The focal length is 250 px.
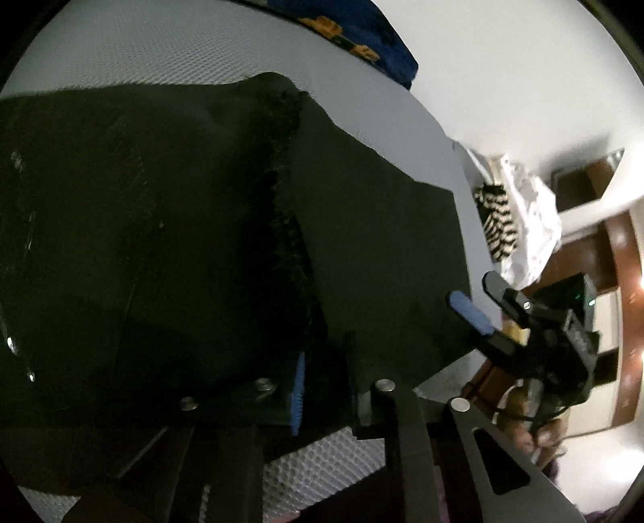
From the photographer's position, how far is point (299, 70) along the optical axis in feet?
0.679

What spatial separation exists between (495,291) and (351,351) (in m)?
0.177

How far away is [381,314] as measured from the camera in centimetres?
15.9

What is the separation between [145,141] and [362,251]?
0.473 ft

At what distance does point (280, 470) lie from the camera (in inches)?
4.08

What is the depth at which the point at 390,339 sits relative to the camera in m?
0.159

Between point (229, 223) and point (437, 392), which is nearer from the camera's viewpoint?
point (229, 223)

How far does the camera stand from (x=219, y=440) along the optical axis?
0.161ft

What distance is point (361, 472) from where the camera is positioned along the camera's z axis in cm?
13.5

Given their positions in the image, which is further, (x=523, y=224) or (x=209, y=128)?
(x=523, y=224)

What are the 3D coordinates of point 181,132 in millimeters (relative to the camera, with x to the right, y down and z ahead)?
(-69, -68, 93)

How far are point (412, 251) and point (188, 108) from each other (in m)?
0.196

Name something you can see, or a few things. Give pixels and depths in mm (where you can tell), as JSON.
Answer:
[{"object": "pale honeycomb-mesh mattress", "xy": [169, 52]}, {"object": "black pants", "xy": [181, 225], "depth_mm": 95}]

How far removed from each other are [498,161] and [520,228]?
301mm

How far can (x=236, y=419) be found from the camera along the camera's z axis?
0.182 feet

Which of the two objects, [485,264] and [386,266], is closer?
[386,266]

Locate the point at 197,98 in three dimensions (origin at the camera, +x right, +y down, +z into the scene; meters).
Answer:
(-0.074, -0.103, 0.106)

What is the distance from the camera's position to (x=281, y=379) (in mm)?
75
